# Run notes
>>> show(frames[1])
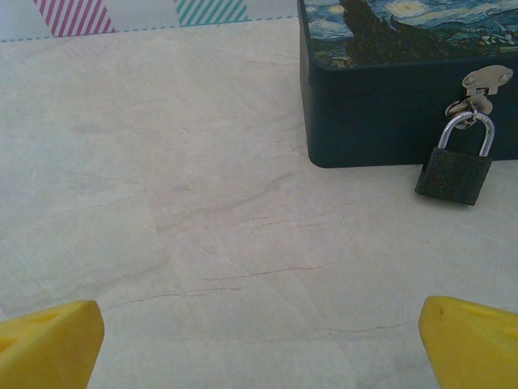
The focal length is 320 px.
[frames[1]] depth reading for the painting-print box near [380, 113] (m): 0.176
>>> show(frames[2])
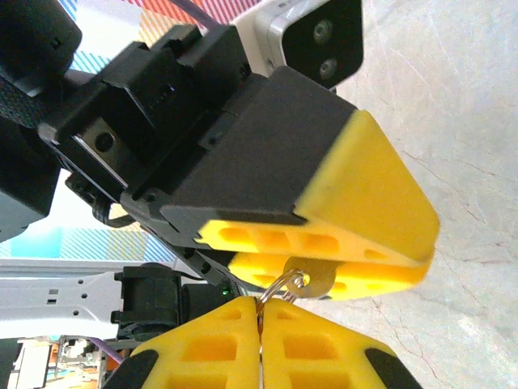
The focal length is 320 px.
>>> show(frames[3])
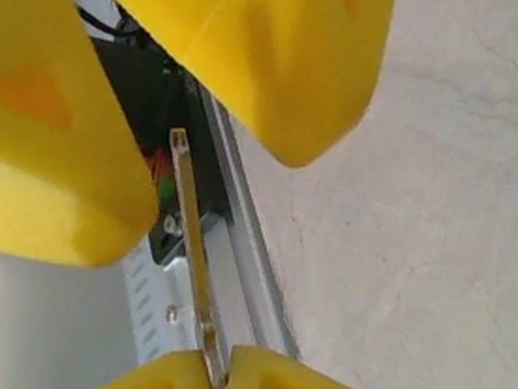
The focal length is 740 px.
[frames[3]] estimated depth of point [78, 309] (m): 0.545
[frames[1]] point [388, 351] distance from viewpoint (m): 0.143
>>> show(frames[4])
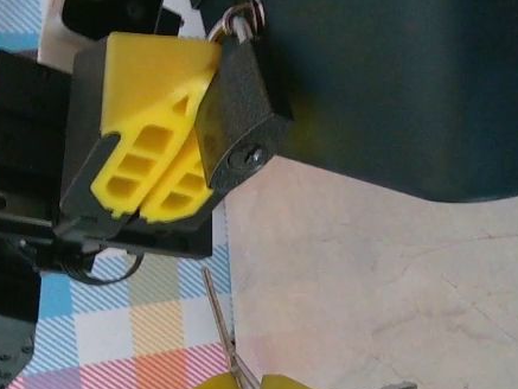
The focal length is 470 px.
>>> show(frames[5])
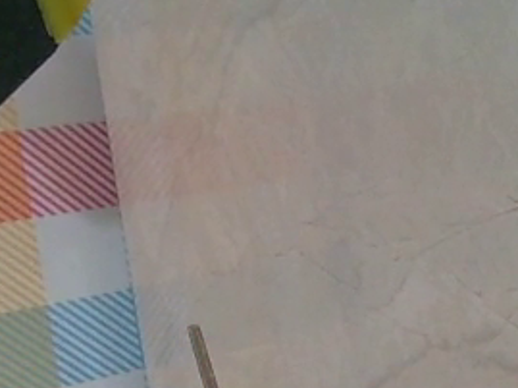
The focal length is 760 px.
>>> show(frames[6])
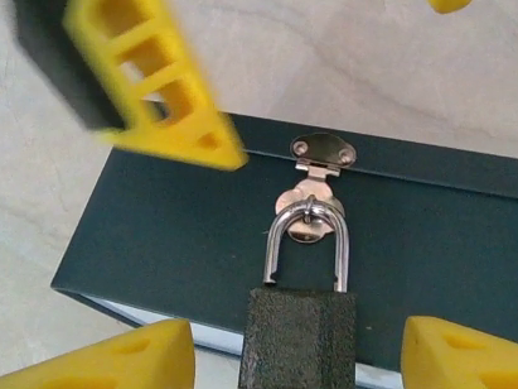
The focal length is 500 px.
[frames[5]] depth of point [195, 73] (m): 0.489
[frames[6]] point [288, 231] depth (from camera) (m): 0.161
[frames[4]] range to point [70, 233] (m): 0.165
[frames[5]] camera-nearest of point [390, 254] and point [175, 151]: point [390, 254]
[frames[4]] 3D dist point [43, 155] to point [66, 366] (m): 0.667
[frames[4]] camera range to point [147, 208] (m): 0.164
